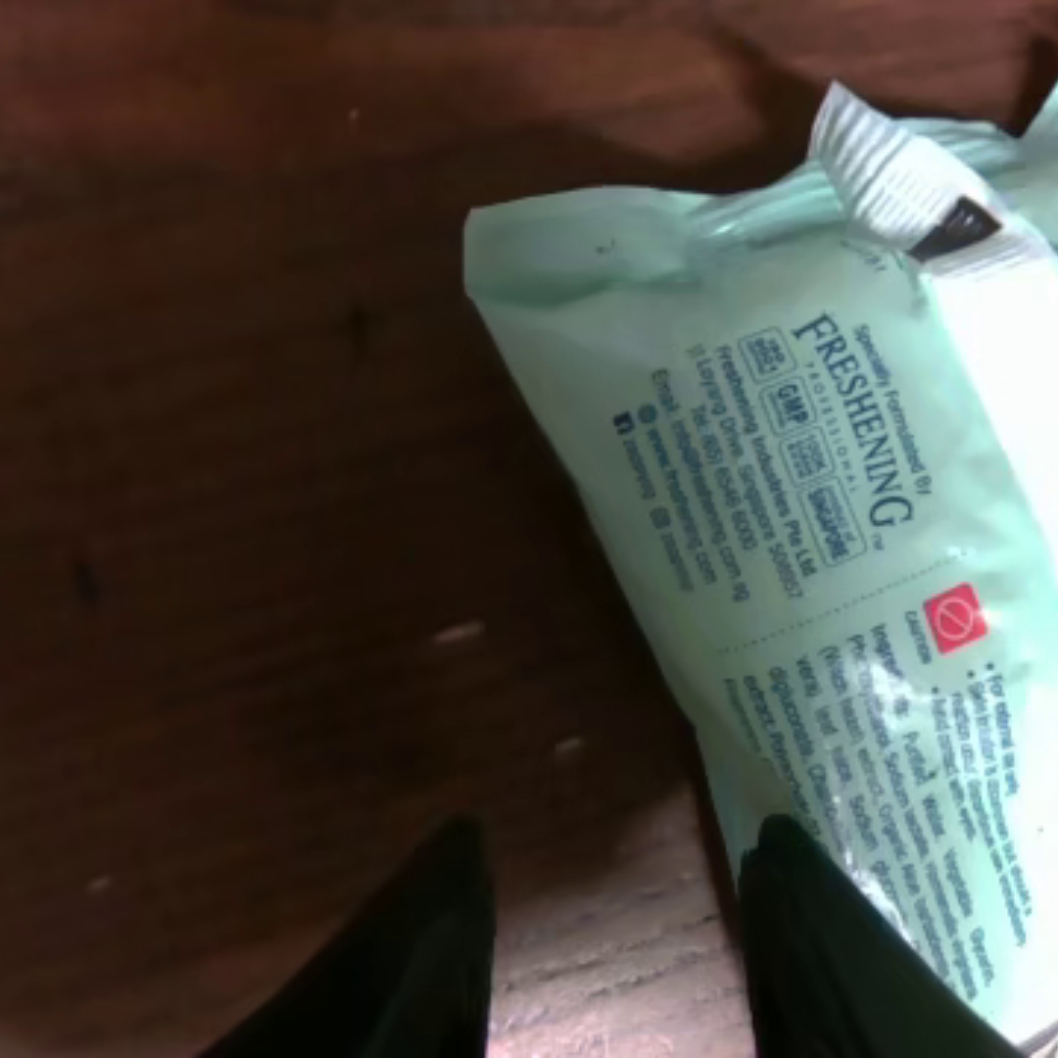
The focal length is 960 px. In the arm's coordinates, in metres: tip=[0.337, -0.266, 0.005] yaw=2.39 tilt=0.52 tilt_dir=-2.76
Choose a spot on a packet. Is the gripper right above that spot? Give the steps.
Packet: pixel (859, 365)
Going straight down, the gripper lands at: (572, 828)
Gap right in the picture ≈ 0.021 m
Gap up in the picture ≈ 0.050 m
Picture right, in the arm's axes = (cos(yaw), sin(yaw)) = (cos(2.39), sin(2.39)) = (-0.731, 0.683)
Picture up, in the arm's axes = (-sin(yaw), cos(yaw)) = (-0.683, -0.731)
Move = gap right * picture right + gap up * picture up = 0.021 * (-0.731, 0.683) + 0.050 * (-0.683, -0.731) = (-0.050, -0.022) m
Target = tip + move = (0.337, -0.266) + (-0.050, -0.022) = (0.287, -0.288) m
Length of the move = sqrt((-0.050)^2 + (-0.022)^2) = 0.055 m
Lined up (within 0.02 m)? 0.055 >= 0.02, so no
